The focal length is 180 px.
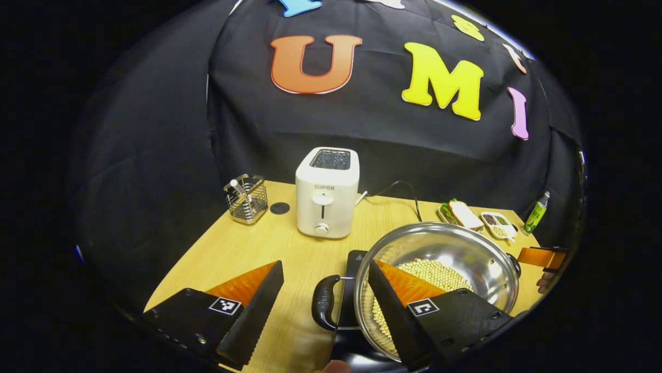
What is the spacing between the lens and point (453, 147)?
55.2 cm

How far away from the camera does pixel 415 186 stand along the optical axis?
64.4cm

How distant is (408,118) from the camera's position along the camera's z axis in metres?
0.534

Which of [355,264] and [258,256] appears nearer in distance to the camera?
[355,264]

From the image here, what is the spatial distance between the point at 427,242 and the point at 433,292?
0.185 meters

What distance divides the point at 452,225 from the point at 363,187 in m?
0.443

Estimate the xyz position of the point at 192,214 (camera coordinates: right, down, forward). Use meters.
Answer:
(-0.561, 0.127, 0.543)

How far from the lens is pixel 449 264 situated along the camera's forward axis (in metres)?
0.228

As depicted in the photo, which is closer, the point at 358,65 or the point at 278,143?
the point at 358,65

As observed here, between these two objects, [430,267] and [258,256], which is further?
[258,256]

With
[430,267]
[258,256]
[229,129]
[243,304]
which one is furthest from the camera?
[229,129]

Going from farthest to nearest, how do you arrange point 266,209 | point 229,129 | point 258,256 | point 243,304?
point 229,129
point 266,209
point 258,256
point 243,304

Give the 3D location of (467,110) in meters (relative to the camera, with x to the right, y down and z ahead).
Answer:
(0.536, -0.345, 0.472)

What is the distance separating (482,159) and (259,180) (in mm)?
853

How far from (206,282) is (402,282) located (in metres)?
0.318

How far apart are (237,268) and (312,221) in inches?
7.30

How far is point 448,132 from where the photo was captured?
20.95 inches

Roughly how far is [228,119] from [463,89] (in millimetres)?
937

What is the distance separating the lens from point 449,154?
0.568 meters

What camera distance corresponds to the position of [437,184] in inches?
24.82

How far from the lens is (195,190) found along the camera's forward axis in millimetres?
551

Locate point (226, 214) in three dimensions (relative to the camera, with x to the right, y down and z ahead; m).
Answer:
(-0.275, 0.084, 0.401)

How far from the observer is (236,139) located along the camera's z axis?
0.610 metres
